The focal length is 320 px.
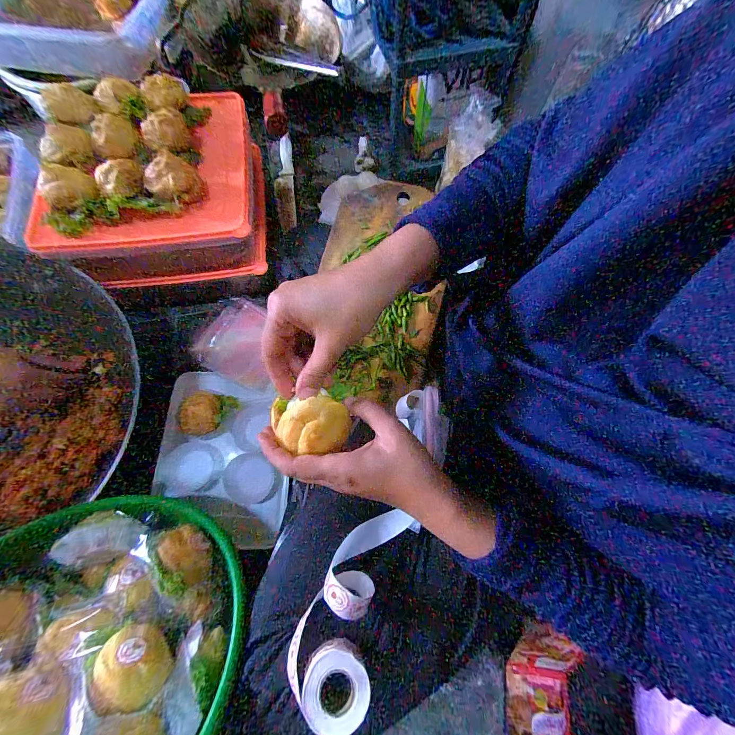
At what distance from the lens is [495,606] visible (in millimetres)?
301

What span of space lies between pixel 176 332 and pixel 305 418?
1.270ft

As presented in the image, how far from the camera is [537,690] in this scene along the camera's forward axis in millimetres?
399

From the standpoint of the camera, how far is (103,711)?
0.26m

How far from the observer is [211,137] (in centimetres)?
49.7

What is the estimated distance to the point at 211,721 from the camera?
0.853ft

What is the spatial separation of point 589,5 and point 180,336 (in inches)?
29.43

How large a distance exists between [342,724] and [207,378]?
44.2 cm

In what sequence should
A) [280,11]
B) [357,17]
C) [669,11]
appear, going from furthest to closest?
[280,11] > [357,17] > [669,11]

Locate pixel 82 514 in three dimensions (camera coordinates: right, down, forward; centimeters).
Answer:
(-32.5, 16.8, 36.7)

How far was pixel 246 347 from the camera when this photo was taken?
1.791 ft

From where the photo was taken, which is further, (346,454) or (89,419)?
(89,419)

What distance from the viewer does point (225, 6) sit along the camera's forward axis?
62.7 cm

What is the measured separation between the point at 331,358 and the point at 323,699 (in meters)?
0.27

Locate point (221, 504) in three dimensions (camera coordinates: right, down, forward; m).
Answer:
(-0.206, 0.193, 0.457)

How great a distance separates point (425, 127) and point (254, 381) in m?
0.55

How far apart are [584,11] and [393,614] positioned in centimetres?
77.5

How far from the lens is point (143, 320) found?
50.9cm

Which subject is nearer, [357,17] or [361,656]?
[361,656]

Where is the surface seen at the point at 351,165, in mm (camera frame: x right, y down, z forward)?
(-34, -426, 678)

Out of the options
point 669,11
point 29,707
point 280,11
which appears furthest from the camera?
point 280,11

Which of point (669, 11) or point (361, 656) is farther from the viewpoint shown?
point (669, 11)

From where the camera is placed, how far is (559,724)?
38.5 cm
